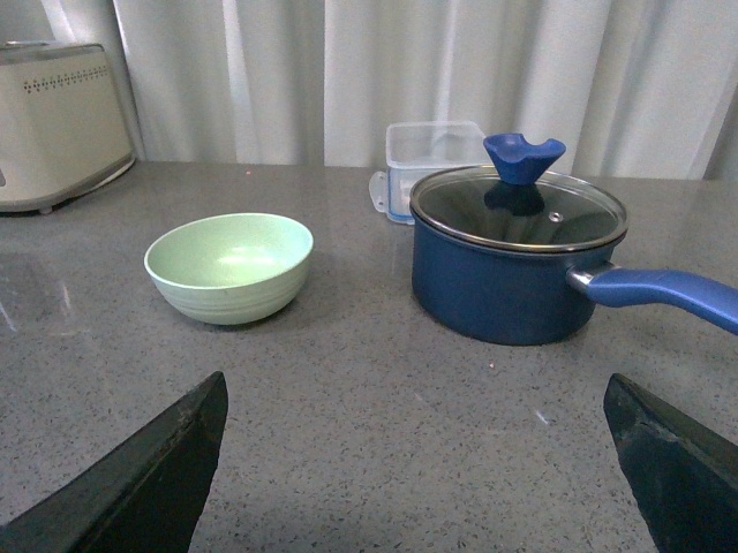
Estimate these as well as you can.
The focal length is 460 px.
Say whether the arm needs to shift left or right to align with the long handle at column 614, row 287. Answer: right
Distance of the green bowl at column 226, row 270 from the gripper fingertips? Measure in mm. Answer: approx. 360 mm
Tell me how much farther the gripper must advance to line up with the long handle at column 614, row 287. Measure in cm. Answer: approx. 16.7 cm
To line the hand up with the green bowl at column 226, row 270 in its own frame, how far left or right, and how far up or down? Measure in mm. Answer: left by 143 mm, then down by 136 mm
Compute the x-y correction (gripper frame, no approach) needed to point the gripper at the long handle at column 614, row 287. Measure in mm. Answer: right by 143 mm, then down by 74 mm
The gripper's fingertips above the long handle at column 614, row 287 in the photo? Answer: no
